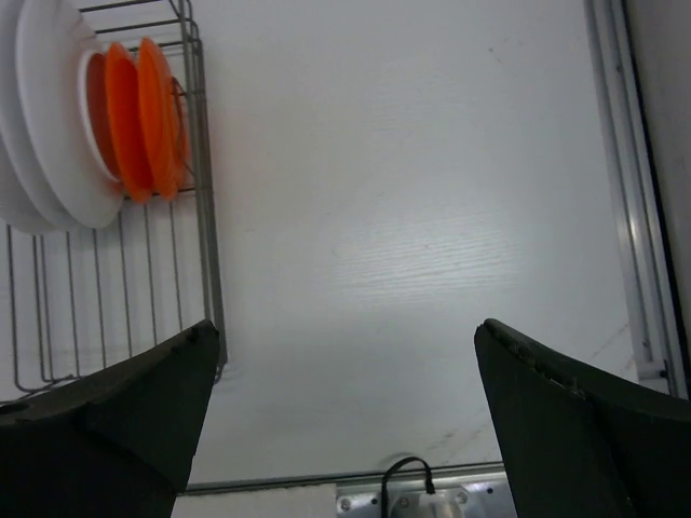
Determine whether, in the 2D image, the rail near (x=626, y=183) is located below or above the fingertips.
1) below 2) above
2)
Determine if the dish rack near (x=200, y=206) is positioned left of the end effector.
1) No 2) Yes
2)
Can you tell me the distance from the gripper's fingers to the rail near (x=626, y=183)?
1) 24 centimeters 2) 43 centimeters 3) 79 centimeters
2)
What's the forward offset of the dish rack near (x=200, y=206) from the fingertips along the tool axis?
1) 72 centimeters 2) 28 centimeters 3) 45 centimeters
2)
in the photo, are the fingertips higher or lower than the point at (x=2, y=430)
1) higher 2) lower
1)
